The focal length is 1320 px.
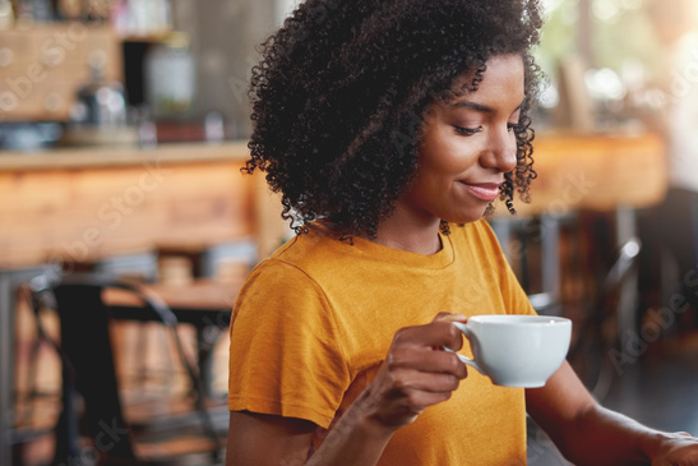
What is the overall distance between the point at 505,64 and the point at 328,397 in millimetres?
394

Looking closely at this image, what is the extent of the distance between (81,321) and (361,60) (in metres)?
1.81

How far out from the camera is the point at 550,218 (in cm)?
554

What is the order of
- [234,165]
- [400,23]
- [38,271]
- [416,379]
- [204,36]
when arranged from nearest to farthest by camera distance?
[416,379] < [400,23] < [38,271] < [234,165] < [204,36]

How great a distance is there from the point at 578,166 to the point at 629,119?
1.38 metres

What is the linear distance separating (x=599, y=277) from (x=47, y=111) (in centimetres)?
307

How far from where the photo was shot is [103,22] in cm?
730

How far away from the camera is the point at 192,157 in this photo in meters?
5.01

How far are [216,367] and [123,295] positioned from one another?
144 cm

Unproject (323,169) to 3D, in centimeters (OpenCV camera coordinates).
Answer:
(-3, -7, 139)

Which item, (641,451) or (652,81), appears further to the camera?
(652,81)

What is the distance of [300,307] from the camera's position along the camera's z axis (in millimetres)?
1281

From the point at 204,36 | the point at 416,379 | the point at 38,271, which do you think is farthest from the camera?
the point at 204,36

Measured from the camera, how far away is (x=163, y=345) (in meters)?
5.09

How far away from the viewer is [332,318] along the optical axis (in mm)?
1286

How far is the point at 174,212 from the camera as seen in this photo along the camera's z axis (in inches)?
200

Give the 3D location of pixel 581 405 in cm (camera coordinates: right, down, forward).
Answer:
(28, 20, 155)

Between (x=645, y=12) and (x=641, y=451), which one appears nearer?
(x=641, y=451)

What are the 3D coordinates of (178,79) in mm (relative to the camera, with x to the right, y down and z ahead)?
(-901, -806, 6998)

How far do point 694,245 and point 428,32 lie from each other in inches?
237

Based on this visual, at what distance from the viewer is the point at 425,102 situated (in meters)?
1.33

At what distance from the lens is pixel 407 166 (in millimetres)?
1346

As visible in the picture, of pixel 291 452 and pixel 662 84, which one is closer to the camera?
pixel 291 452
